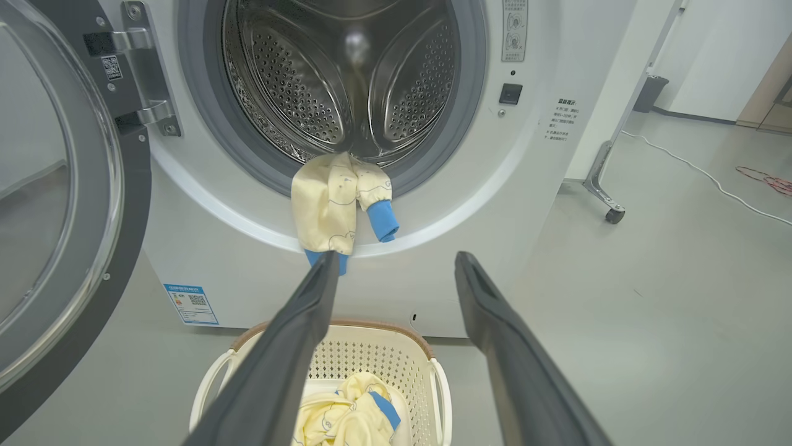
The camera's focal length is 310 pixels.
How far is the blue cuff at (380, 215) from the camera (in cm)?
43.4
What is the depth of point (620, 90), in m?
1.045
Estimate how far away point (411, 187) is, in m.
0.421
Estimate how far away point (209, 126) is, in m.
0.363
